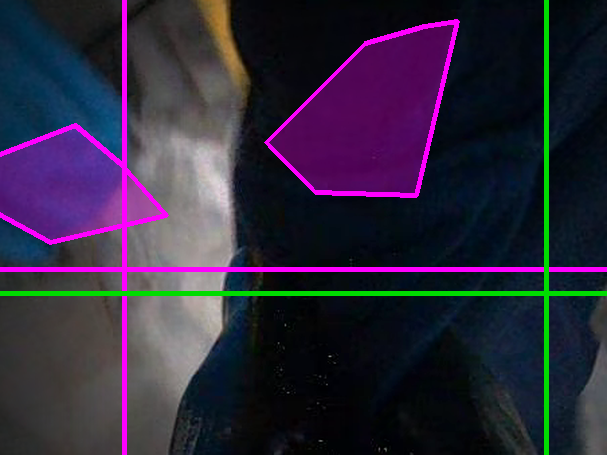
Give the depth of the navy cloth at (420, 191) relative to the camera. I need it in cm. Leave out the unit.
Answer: 5.9
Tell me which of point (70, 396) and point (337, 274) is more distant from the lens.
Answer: point (70, 396)
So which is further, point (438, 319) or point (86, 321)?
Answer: point (86, 321)
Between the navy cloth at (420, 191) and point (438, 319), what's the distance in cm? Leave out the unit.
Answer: 1.5
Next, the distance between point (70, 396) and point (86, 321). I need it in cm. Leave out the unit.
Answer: 12.4
